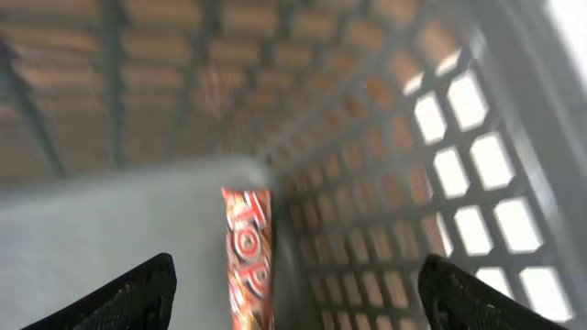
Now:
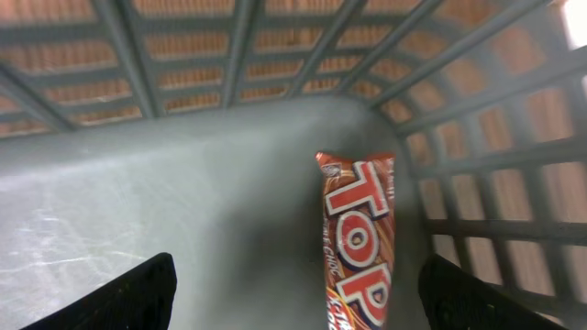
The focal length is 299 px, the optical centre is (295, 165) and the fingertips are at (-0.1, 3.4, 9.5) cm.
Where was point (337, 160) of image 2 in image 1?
[233, 192]
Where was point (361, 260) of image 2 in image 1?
[250, 255]
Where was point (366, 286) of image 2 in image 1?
[253, 270]
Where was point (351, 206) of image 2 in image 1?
[243, 221]
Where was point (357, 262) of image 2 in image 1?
[247, 256]
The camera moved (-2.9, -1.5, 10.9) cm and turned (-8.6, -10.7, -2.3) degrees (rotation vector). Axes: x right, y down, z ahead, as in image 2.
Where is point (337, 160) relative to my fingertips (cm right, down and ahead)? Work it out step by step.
In image 1: (233, 192)
Lens distortion: small
Corrected for the turn = (233, 192) rotated by (8.6, 10.7, 2.3) degrees = (290, 145)
Parallax in x = 290 - 337 = -47 px
Pixels from centre = 290 - 295 = -5 px
Depth = (focal length * move right - pixels from centre * move ahead) / parallax = (299 * (-2.9) - (-5) * 10.9) / (-47) = (-867.1 - (-54.5)) / (-47) = -812.6 / (-47) = 17.3 cm
Right of the camera = (x - centre x) * depth / focal length = (337 - 295) * 17.3 / 299 = 2.4 cm
Down from the camera = (y - centre y) * depth / focal length = (160 - 165) * 17.3 / 299 = -0.3 cm
Offset = (right, down, depth) - fingertips = (2.4, -0.3, 17.3) - (-0.1, 3.4, 9.5) = (2.5, -3.7, 7.8) cm
If I closed now, would that point be between the fingertips? no
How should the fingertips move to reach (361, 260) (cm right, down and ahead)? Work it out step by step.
In image 1: (250, 255)
Lens distortion: small
Corrected for the turn = (250, 255) rotated by (8.6, 10.7, 2.3) degrees = (304, 206)
Parallax in x = 304 - 361 = -57 px
Pixels from centre = 304 - 295 = 9 px
Depth = (focal length * move right - pixels from centre * move ahead) / parallax = (299 * (-2.9) - 9 * 10.9) / (-57) = (-867.1 - 98.1) / (-57) = -965.2 / (-57) = 16.9 cm
Right of the camera = (x - centre x) * depth / focal length = (361 - 295) * 16.9 / 299 = 3.7 cm
Down from the camera = (y - centre y) * depth / focal length = (260 - 165) * 16.9 / 299 = 5.4 cm
Offset = (right, down, depth) - fingertips = (3.7, 5.4, 16.9) - (-0.1, 3.4, 9.5) = (3.8, 2.0, 7.4) cm
If I closed now, would that point be between the fingertips? no
